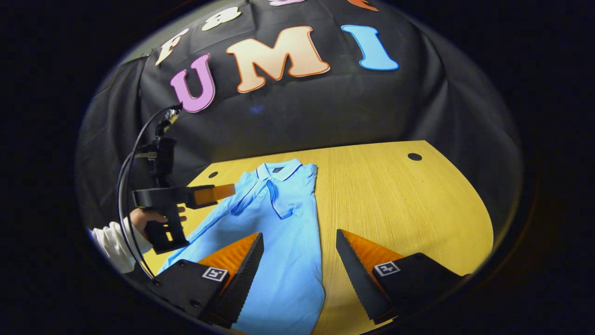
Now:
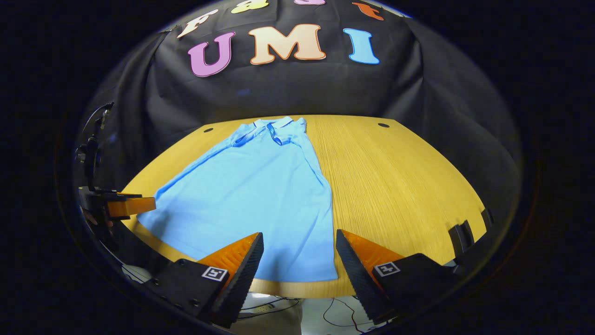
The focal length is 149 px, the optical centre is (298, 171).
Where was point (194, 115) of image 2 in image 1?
[198, 155]
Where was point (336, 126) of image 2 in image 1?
[356, 172]
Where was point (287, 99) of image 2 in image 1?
[294, 131]
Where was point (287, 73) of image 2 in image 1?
[287, 98]
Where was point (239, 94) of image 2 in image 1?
[237, 130]
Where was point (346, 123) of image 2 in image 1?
[369, 160]
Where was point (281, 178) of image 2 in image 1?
[278, 277]
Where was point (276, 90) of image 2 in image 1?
[278, 121]
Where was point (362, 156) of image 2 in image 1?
[383, 237]
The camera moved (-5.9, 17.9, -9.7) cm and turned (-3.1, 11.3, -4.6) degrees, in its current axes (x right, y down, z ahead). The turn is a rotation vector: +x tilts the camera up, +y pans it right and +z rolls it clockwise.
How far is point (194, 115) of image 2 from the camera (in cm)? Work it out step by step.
In image 1: (198, 155)
Lens distortion: too large to triangulate
Depth by eye ≈ 65.6 cm
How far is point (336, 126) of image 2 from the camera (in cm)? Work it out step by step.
In image 1: (356, 172)
Lens distortion: too large to triangulate
Depth by eye ≈ 52.1 cm
